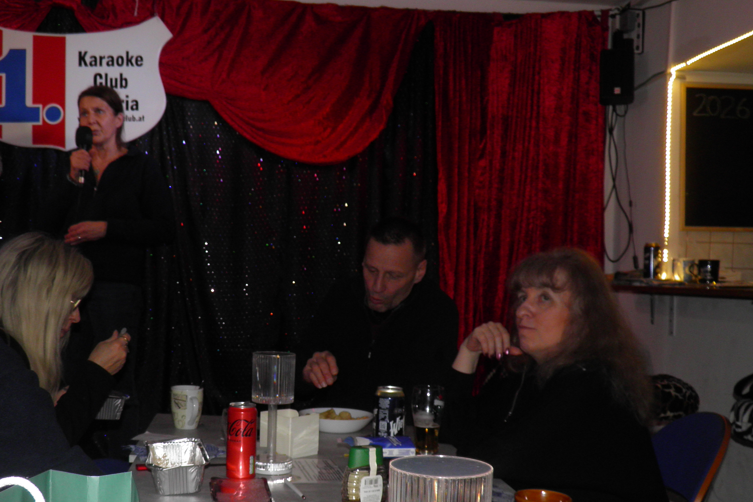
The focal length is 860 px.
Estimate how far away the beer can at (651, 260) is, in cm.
420.0
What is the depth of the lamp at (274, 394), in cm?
177.5
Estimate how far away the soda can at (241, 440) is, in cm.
171.8
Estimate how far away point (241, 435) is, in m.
1.689
